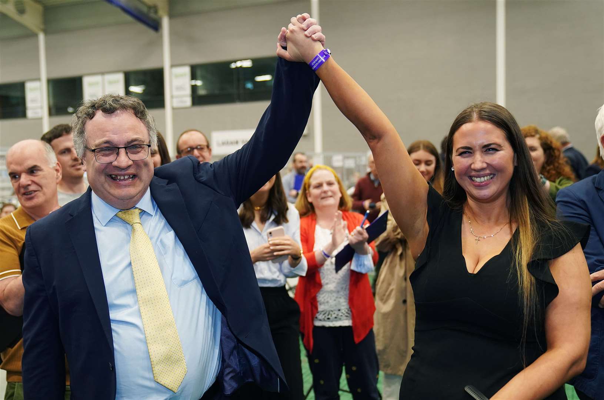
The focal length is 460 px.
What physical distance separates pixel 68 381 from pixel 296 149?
34.7ft

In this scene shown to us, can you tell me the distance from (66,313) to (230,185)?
2.19ft

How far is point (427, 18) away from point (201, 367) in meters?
11.1

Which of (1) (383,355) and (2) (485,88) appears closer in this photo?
(1) (383,355)

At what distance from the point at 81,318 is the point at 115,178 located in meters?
0.47

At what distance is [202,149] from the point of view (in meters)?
3.22

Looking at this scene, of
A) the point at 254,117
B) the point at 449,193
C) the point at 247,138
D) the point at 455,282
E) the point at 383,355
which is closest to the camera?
the point at 455,282

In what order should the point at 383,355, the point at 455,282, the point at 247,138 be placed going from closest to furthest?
the point at 455,282
the point at 383,355
the point at 247,138

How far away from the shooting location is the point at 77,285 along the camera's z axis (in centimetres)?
145

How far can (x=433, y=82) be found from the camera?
1104 centimetres

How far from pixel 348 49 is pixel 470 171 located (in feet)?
35.3

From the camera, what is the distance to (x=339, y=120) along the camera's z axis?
38.6 feet

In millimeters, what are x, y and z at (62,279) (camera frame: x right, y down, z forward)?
(-759, 251, 1450)

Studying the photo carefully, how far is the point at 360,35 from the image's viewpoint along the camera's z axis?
11.5 metres

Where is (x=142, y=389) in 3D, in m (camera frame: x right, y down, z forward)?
(-0.52, 0.62, 1.49)

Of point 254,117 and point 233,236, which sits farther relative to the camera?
point 254,117

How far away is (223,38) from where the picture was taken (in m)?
12.5

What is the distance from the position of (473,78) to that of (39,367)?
35.9 feet

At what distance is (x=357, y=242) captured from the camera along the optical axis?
2.82 meters

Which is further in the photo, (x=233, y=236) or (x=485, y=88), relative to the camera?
(x=485, y=88)

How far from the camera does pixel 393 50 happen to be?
1128 cm

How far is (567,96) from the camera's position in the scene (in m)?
10.1

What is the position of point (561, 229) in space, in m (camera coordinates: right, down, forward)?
(0.84, 0.09, 1.48)
